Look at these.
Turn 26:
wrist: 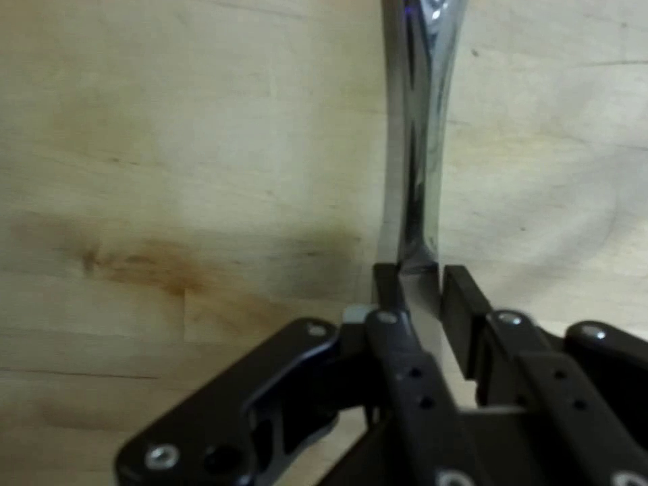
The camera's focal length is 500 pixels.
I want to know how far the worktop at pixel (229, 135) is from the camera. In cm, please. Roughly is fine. about 16 centimeters
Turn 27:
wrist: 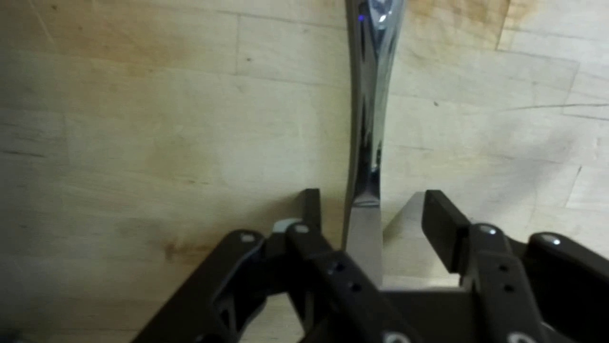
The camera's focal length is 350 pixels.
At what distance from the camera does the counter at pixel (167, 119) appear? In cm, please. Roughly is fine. about 15 centimeters
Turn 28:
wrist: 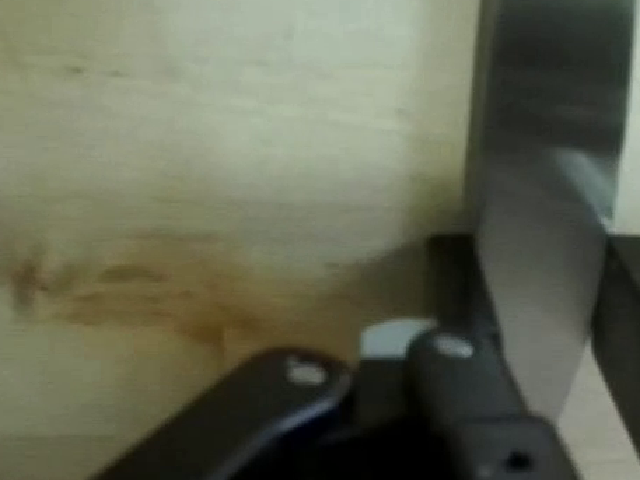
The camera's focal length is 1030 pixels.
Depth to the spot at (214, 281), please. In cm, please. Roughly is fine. about 17 centimeters
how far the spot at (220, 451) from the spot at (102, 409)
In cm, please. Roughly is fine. about 8 centimeters
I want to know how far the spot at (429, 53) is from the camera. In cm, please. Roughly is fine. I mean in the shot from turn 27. about 15 centimeters
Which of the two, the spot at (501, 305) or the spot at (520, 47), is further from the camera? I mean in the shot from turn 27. the spot at (520, 47)
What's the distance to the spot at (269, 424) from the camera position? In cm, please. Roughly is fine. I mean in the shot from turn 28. about 11 centimeters
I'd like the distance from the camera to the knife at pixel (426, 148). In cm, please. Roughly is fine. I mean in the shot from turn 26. about 15 centimeters
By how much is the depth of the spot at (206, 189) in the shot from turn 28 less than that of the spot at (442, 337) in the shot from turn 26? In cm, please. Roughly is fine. 3 centimeters
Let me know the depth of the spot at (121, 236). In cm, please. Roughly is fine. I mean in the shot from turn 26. about 17 centimeters
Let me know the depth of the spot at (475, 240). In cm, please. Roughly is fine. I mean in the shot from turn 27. about 12 centimeters
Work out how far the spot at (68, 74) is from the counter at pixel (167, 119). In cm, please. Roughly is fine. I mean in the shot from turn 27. about 4 centimeters
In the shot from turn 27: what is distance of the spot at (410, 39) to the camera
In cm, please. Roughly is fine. about 15 centimeters
